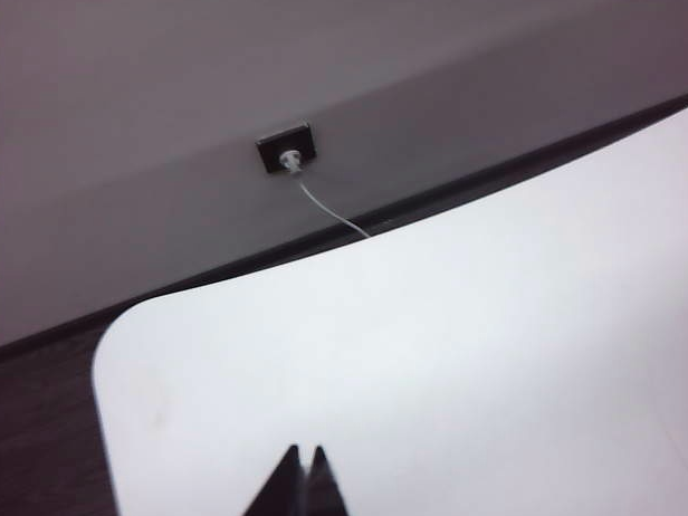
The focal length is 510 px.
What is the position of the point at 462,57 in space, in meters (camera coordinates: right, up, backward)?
(0.176, 0.296, -0.752)

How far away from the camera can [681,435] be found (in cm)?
31.8

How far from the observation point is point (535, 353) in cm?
34.6

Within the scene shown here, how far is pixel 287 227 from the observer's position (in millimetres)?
986

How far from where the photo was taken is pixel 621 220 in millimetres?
378

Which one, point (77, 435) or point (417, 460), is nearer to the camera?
point (417, 460)

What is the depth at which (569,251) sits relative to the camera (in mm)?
373

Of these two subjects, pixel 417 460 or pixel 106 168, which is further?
pixel 106 168

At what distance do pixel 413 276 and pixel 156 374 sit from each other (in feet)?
0.651

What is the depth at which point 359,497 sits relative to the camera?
1.053ft

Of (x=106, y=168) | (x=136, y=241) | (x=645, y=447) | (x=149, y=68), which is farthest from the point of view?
(x=136, y=241)

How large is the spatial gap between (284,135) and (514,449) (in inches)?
22.24

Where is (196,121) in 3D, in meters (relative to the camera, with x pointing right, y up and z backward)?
(-0.196, 0.182, -0.681)

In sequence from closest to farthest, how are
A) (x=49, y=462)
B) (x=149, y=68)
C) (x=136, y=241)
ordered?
(x=149, y=68), (x=136, y=241), (x=49, y=462)

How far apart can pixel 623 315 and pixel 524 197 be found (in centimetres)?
11.1

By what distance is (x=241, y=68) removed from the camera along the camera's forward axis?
63.3 cm

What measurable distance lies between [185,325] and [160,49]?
0.353 meters

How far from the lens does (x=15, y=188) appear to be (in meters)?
0.680

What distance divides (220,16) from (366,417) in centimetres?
45.7

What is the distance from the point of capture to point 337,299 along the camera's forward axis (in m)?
0.375

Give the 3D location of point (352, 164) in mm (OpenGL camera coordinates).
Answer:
(15, 162, -883)

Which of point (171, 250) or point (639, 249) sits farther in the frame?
point (171, 250)

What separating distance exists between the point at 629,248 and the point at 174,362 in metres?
0.340
